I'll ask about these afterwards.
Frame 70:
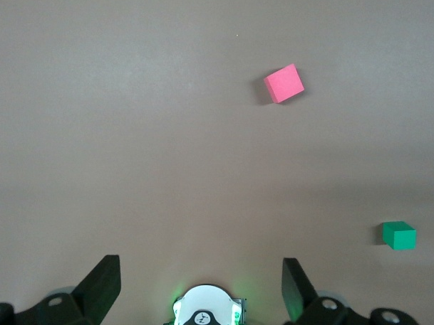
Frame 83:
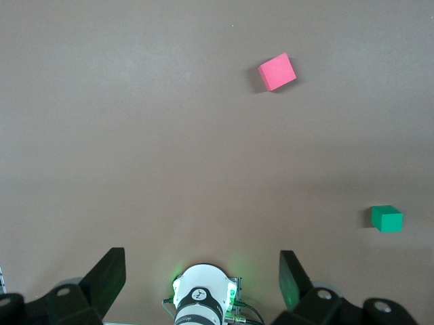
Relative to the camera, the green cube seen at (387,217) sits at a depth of 642mm.
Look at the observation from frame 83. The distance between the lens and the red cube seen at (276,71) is 564mm.
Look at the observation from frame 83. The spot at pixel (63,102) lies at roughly 671mm from the camera.
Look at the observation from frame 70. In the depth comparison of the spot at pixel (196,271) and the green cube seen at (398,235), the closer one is the green cube seen at (398,235).
